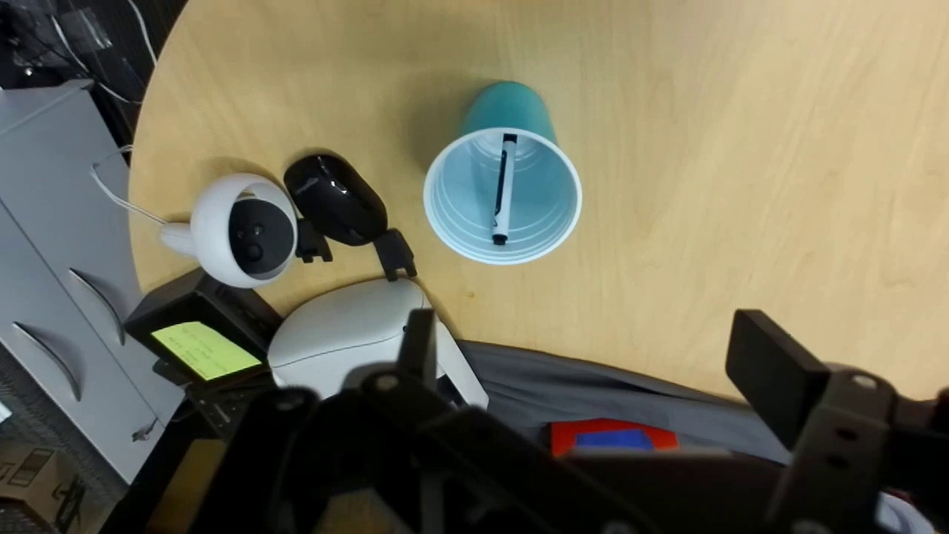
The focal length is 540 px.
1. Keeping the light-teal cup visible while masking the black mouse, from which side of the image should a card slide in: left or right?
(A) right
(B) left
(B) left
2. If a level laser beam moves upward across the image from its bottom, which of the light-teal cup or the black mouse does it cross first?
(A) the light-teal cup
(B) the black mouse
(B) the black mouse
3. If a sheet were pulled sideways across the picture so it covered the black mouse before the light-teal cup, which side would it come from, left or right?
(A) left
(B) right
(A) left
